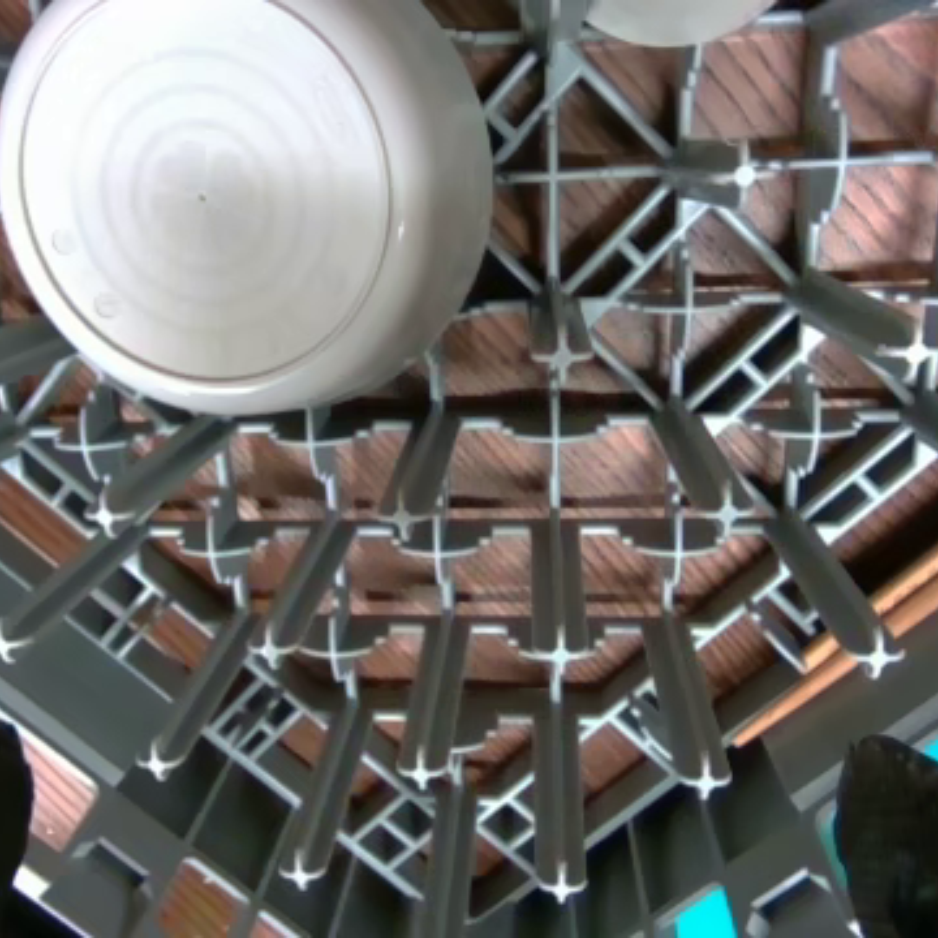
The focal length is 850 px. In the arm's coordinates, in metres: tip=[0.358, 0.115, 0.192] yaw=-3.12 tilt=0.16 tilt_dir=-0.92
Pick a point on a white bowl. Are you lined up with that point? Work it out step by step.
White bowl: at (246, 160)
Spot straight below the gripper: (491, 387)
Gap right in the image ≈ -0.049 m
Gap up in the image ≈ 0.067 m
Image right, in the arm's axes = (cos(yaw), sin(yaw)) = (cos(-3.12), sin(-3.12)) = (-1.000, -0.022)
Image up, in the arm's axes = (-sin(yaw), cos(yaw)) = (0.022, -1.000)
Move = gap right · image right + gap up · image up = -0.049 · (-1.000, -0.022) + 0.067 · (0.022, -1.000) = (0.050, -0.066) m
New position = tip + move = (0.358, 0.115) + (0.050, -0.066) = (0.408, 0.049) m
Distance to move = √(0.050² + (-0.066)²) = 0.083 m
Lined up (within 0.02 m)? 0.083 ≥ 0.02, so no
